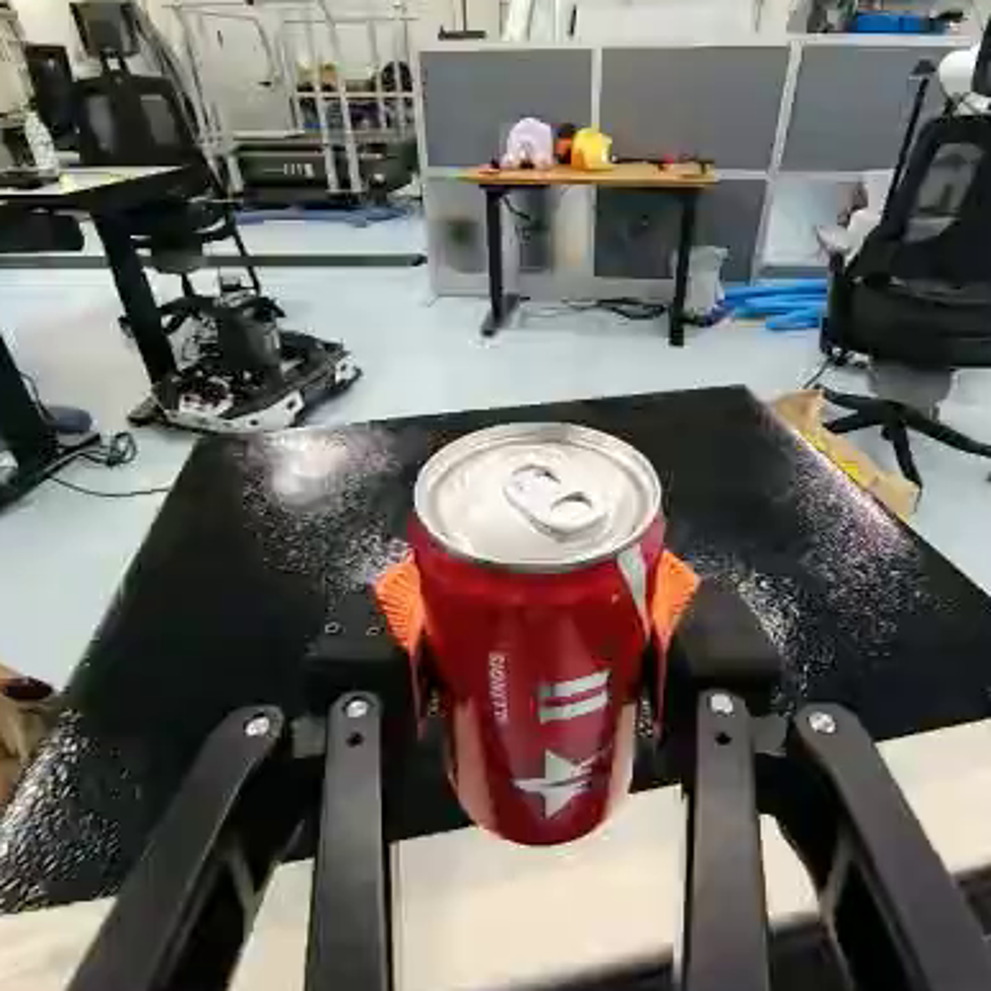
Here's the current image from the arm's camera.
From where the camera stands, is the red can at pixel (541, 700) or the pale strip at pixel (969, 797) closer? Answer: The closer one is the red can.
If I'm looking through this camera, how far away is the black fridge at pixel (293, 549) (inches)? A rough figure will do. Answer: Maybe 14 inches.
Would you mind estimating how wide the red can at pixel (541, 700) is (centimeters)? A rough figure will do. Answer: That'd be about 5 centimeters.
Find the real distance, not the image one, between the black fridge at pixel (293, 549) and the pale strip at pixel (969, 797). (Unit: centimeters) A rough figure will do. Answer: About 34 centimeters apart.
